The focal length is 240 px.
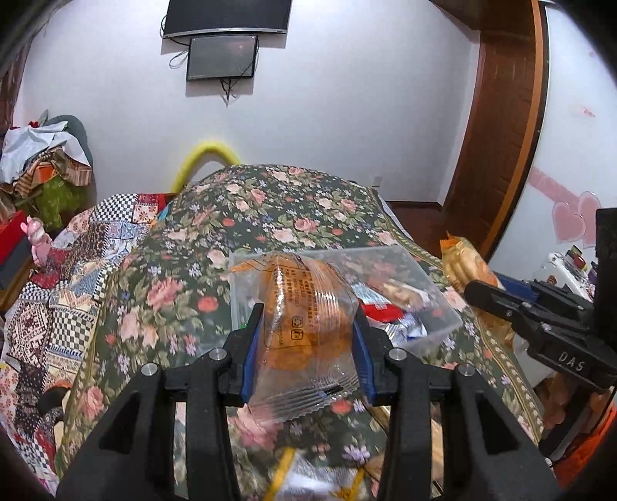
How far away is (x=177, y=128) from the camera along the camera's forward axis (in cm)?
113.5

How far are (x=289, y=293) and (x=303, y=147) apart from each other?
155.8 cm

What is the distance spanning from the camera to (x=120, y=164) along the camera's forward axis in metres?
1.094

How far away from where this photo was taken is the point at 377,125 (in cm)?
152.9

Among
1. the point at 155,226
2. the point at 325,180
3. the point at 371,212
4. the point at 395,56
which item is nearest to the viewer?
the point at 155,226

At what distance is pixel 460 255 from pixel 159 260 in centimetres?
41.9

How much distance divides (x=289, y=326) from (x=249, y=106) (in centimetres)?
147.6

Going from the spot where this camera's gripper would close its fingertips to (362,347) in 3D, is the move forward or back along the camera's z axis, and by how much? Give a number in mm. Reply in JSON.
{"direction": "back", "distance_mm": 47}

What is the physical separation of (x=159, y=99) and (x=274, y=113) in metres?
0.742

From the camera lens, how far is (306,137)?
1.452 metres

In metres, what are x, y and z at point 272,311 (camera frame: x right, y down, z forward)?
(-0.016, 0.026, 0.095)

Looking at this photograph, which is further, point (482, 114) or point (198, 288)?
point (482, 114)

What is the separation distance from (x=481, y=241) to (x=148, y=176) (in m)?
2.535

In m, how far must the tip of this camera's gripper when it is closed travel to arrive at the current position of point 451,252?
0.109

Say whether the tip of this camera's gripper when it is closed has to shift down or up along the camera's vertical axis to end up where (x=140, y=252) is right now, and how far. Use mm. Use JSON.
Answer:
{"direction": "up", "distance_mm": 28}

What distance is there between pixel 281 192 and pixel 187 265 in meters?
0.385

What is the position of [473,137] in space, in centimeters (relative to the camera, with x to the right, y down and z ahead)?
(145.8, -99.1, 155.5)

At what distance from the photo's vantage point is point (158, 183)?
128.4 centimetres

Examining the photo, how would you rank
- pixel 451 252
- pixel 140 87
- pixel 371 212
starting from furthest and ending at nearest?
1. pixel 140 87
2. pixel 371 212
3. pixel 451 252

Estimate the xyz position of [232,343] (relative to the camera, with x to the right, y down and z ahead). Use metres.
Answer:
(-0.030, 0.037, 0.084)

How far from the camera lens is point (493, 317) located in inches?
4.86

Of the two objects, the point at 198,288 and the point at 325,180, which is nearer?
the point at 198,288

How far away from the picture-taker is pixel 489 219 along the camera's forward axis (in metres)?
1.499

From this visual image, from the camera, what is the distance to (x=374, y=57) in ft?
3.873

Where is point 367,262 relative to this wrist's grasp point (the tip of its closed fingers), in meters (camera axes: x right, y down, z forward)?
(0.083, -0.016, 0.203)

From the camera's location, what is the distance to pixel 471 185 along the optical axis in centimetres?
169.0

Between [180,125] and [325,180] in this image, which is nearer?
[325,180]
